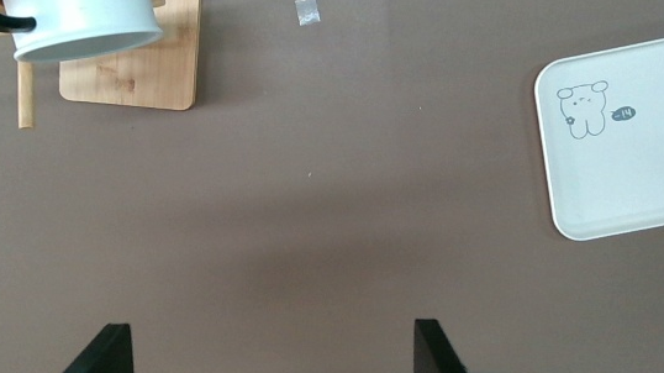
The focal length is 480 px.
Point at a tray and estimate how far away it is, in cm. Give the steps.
Position in the image: (616, 108)
Opposite edges: (613, 50), (640, 228)
Span in pixels = sqrt((640 - 613)**2 + (228 - 50)**2) = 180 px
True span ~ 21.6 cm
Depth = focal length * true span / span in pixels = 480 * 21.6 / 180 = 57.6 cm
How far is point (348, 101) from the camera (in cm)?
56.6
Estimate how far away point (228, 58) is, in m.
0.564
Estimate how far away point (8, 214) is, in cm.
59.3
